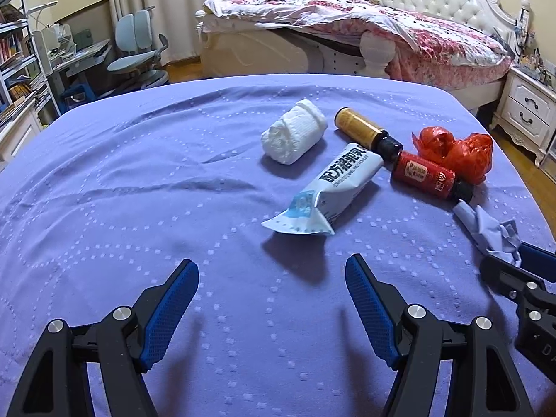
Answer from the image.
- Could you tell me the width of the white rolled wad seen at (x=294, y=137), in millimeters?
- about 35 millimeters
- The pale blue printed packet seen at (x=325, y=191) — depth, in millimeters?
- about 146 millimeters
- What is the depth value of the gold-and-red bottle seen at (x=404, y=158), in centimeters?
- about 17.7 centimeters
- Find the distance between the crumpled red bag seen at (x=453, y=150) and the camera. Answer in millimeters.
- about 161 millimeters
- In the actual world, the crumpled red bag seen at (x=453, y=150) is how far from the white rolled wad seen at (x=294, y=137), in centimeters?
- about 13.1 centimeters
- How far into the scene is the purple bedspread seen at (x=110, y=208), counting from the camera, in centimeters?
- about 18.4 centimeters
